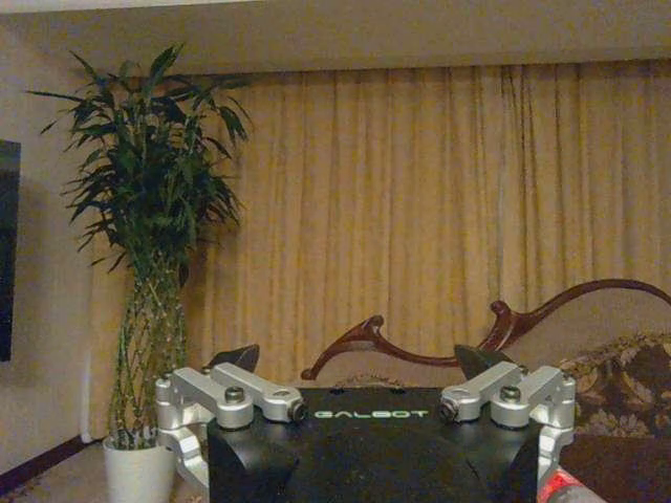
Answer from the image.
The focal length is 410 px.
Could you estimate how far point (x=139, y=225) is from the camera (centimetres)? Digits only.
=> 179.2
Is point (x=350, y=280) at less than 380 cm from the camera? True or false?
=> True
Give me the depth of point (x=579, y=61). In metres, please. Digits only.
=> 2.308
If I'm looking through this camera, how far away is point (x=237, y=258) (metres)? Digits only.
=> 2.519
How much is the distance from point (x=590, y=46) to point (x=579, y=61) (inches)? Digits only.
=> 6.7
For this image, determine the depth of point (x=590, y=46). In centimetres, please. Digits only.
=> 214.1
